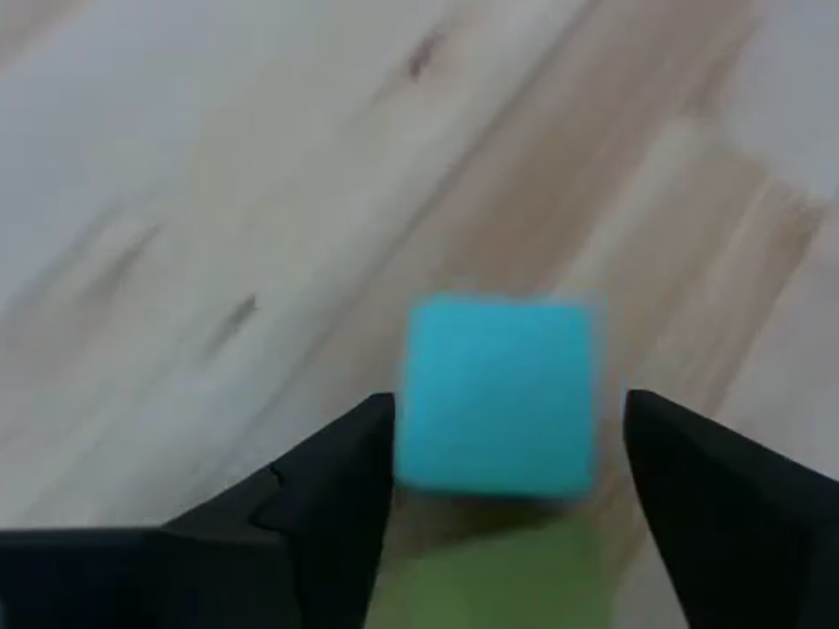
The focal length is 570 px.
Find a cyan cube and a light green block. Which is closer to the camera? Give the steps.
Cyan cube: pixel (497, 393), depth ≈ 9.0 cm
Light green block: pixel (486, 577), depth ≈ 11.0 cm
Compare the depths: 9.0 < 11.0
Answer: cyan cube
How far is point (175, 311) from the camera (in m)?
0.119
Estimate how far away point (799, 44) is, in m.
0.150
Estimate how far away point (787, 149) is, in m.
0.141
